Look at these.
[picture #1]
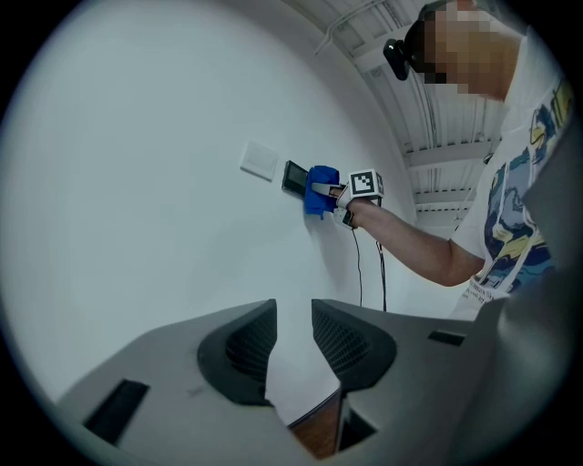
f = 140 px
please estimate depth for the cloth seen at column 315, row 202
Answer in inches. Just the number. 15
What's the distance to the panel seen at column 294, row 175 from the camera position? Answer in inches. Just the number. 15
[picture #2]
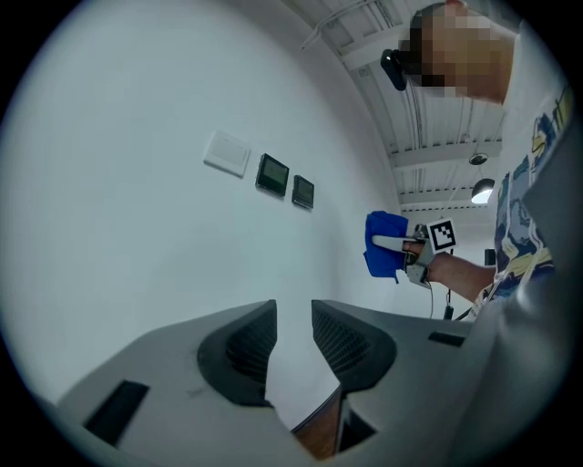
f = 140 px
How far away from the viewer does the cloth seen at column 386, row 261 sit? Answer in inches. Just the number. 11
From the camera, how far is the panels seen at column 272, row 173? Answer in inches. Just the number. 13
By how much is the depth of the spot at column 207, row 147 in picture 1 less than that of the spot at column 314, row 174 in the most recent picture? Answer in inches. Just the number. 9
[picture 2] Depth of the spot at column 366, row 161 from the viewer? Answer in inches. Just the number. 39
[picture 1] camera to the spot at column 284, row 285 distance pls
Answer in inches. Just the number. 14
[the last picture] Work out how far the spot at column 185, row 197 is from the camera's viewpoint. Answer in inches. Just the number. 8
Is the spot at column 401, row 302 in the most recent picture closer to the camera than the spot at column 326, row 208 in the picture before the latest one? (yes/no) No
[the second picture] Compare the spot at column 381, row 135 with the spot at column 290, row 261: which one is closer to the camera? spot at column 290, row 261
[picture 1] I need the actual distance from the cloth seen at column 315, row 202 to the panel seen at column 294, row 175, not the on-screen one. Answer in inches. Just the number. 4
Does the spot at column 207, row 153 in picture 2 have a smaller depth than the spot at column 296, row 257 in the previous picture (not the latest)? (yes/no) Yes
